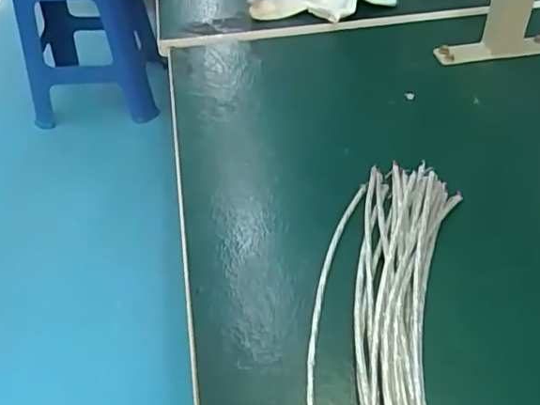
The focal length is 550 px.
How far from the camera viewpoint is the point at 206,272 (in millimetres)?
388

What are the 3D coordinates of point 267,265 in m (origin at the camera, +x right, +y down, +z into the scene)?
(-0.002, 0.044, 0.391)

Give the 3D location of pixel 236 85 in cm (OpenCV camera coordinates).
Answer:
(-3.4, -11.6, 54.4)

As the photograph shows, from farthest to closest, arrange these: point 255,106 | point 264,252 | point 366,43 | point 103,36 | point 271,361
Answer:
point 103,36, point 366,43, point 255,106, point 264,252, point 271,361

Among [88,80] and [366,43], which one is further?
[88,80]

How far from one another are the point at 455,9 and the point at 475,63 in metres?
0.110

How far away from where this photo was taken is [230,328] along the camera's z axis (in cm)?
35.8

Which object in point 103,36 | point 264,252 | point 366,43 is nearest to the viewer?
point 264,252

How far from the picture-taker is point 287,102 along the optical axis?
20.93 inches

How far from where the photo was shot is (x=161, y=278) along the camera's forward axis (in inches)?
85.19

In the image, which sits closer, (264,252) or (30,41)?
(264,252)

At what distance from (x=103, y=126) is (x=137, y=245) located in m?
0.485

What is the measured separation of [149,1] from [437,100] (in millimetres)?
1544

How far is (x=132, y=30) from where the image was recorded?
1828 mm

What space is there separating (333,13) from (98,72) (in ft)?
4.720

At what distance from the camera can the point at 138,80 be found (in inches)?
77.74

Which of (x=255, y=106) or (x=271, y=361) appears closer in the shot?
(x=271, y=361)

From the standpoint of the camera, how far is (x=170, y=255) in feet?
7.235

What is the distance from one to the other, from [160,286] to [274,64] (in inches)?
66.44

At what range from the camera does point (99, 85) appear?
71.80 inches

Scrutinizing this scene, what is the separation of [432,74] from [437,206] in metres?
0.200

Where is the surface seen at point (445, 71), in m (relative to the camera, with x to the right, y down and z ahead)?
(0.181, -0.134, 0.552)

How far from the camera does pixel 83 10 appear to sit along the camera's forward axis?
192.3cm
